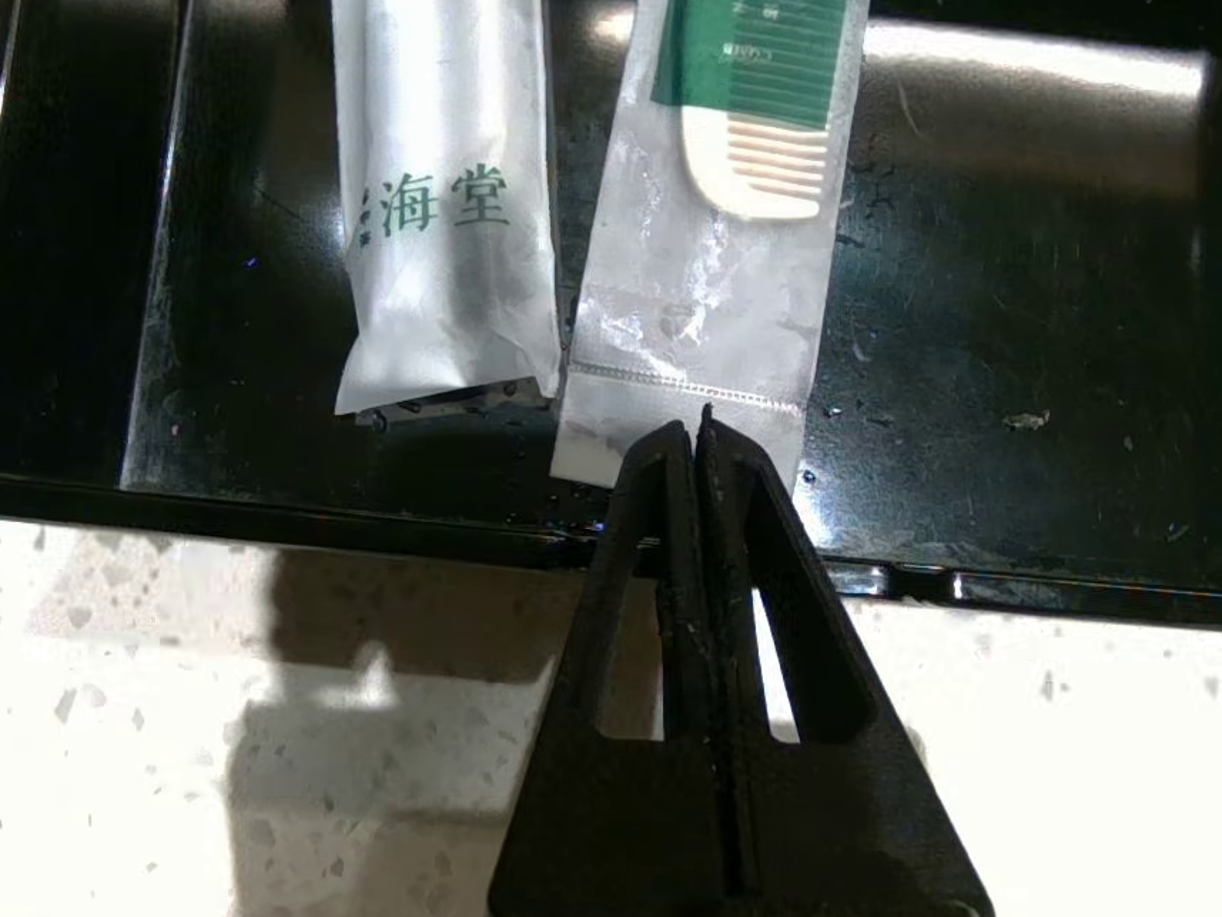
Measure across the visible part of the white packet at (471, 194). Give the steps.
True size ≈ 3.3 cm
Opposite edges: (342, 196), (550, 193)
Size in the image = √((550 − 342)² + (196 − 193)²) = 208 px
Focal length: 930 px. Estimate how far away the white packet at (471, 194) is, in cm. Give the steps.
Depth = focal length × true size ÷ size in the image = 930 × 3.3 ÷ 208 = 14.8 cm
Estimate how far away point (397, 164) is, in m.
0.14
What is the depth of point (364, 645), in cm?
15.6
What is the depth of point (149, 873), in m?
0.15
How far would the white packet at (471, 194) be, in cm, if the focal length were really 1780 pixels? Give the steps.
Depth = focal length × true size ÷ size in the image = 1780 × 3.3 ÷ 208 = 28.2 cm
